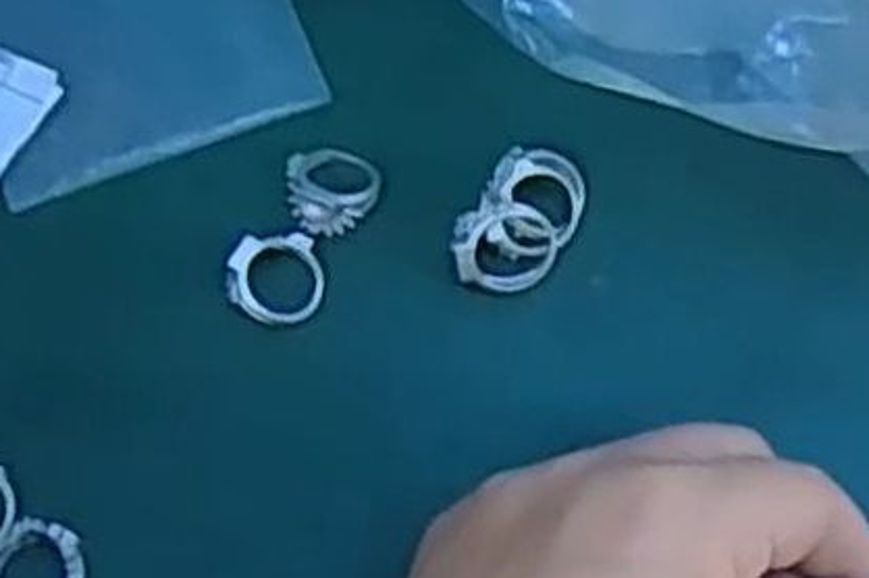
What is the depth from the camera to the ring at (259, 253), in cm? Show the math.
Edges: (224, 280), (325, 280)
Real size across the line of sight ≈ 2.3 cm
Apparent size = 325 - 224 = 101 px
Focal length ≈ 1470 px
Depth = focal length · real size / apparent size = 1470 · 2.3 / 101 = 33.5 cm
